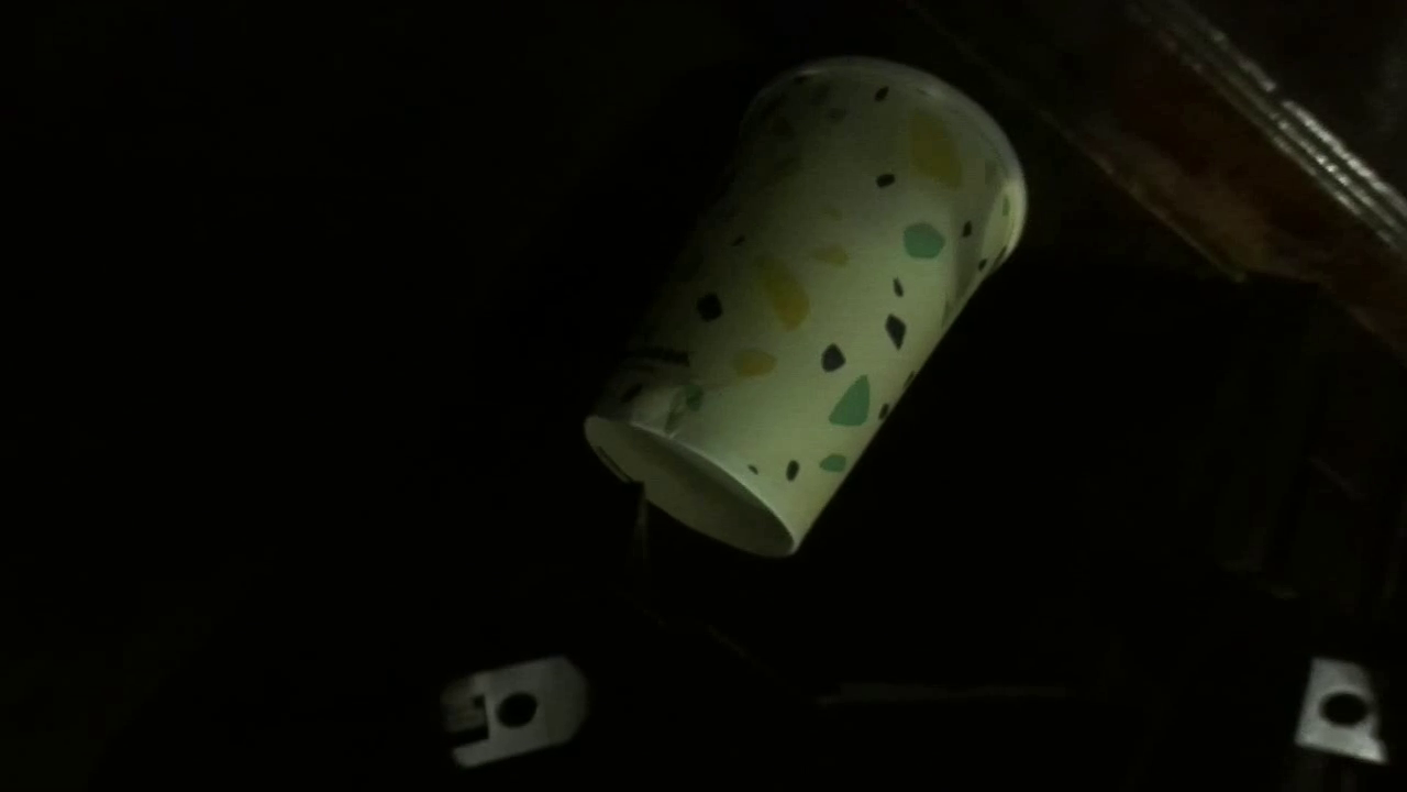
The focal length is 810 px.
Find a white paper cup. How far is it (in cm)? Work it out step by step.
Position in the image: (824, 320)
Endpoints: (699, 221), (914, 377)
Span in pixels = sqrt((914 - 699)**2 + (377 - 221)**2) = 266 px
Actual span ~ 6.5 cm
Distance = focal length * actual span / span in pixels = 810 * 6.5 / 266 = 19.8 cm
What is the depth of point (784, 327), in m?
0.179
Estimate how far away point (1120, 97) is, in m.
0.181
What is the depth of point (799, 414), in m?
0.177
